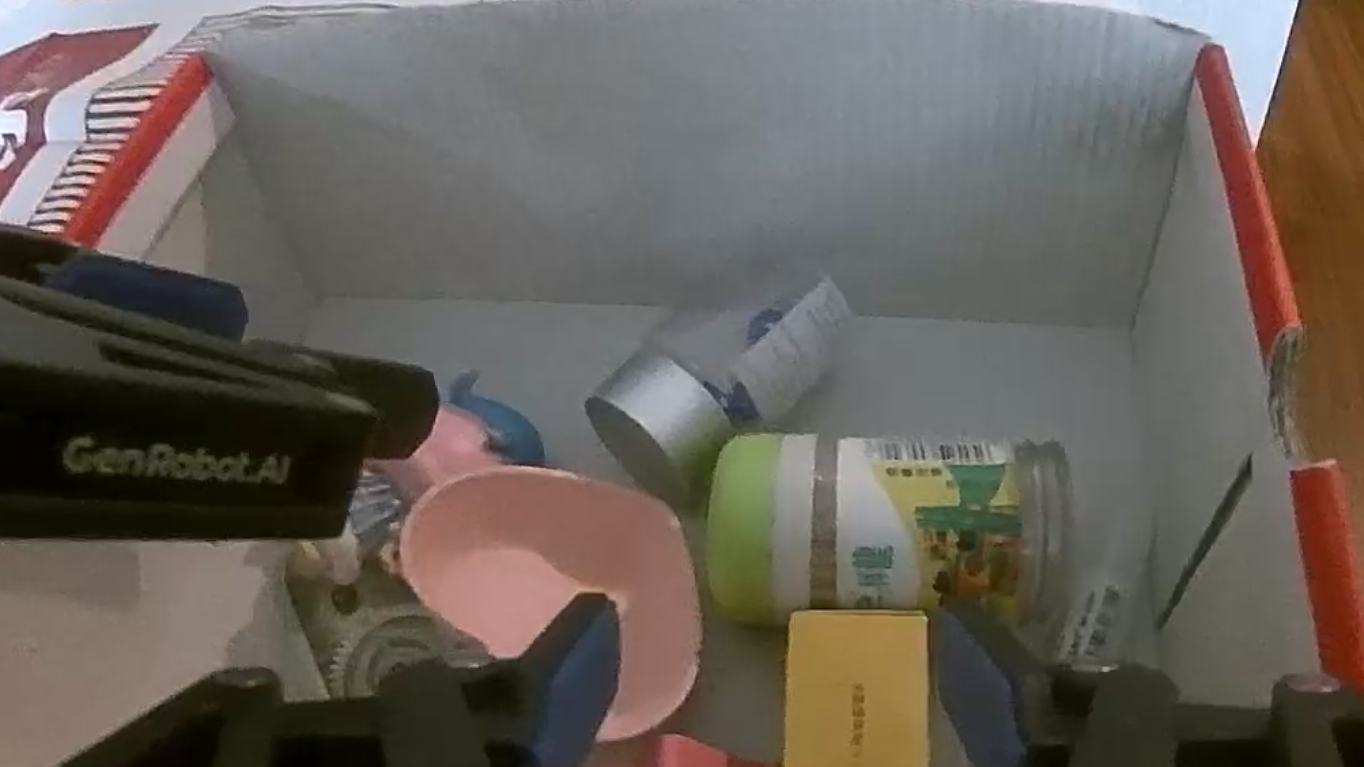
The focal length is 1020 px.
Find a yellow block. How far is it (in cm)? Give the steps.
Pixel: (860, 698)
Opposite edges: (783, 755), (928, 755)
Size in the image = 928 - 783 = 145 px
Actual size: about 3.0 cm
Depth = focal length * actual size / size in the image = 1020 * 3.0 / 145 = 21.1 cm
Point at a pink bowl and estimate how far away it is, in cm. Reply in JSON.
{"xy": [505, 544], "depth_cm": 24.3}
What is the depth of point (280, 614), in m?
0.257
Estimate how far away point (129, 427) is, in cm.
9.2
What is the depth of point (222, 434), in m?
0.104
